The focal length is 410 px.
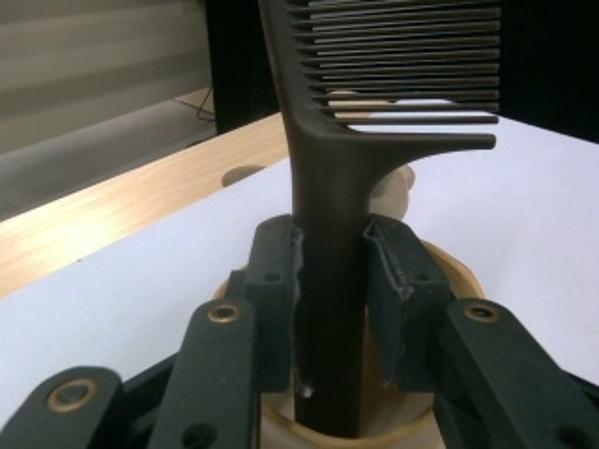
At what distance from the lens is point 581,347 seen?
19.6 centimetres

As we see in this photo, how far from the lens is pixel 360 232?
0.293ft

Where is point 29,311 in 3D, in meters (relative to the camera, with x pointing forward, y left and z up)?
(0.190, 0.130, -0.042)

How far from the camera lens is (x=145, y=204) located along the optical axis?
0.991ft

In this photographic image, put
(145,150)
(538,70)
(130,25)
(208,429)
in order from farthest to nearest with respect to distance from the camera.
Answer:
1. (145,150)
2. (130,25)
3. (538,70)
4. (208,429)

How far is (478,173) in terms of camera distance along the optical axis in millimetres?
323

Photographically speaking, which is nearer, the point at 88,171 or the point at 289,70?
the point at 289,70

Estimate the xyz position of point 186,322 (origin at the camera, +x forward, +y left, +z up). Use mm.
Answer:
(191, 54, -47)

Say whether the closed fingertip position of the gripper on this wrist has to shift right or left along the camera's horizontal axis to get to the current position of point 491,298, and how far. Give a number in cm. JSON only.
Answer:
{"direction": "right", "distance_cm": 9.4}

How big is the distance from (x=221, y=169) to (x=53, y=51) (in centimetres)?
107.6

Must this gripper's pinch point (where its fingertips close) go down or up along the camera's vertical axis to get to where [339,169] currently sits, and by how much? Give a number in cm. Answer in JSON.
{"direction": "up", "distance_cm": 1.9}

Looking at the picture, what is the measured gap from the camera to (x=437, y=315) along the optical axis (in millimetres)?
69

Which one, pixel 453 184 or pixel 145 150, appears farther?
pixel 145 150

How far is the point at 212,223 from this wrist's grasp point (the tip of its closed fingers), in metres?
0.151

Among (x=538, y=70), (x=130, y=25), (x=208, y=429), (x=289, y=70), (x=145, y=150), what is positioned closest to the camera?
(x=208, y=429)

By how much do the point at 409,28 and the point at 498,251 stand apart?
19.6cm

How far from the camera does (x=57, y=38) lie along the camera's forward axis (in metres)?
1.101

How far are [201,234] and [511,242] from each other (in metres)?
0.192

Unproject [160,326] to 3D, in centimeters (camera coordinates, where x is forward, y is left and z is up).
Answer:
(18.9, 6.5, -4.8)

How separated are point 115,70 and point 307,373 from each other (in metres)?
1.415

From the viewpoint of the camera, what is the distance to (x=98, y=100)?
4.167 ft

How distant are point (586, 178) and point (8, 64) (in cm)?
128.5

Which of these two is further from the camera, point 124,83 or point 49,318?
point 124,83

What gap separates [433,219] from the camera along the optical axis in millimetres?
270

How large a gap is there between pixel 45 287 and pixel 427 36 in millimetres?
208

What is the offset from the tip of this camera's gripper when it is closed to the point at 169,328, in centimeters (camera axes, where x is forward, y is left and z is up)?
(7.5, 6.8, -4.1)

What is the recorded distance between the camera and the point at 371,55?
8.8 centimetres
